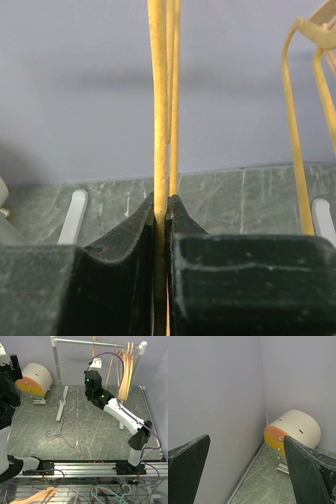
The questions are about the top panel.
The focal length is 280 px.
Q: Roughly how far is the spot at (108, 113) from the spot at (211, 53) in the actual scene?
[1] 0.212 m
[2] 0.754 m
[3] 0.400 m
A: 1
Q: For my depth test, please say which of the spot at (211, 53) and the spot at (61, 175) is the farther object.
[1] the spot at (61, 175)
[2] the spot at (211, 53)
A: 1
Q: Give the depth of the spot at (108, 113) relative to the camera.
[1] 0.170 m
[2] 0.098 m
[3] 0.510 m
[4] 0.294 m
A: 3
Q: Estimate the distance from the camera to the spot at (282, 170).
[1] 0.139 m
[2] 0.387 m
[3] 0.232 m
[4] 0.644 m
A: 4
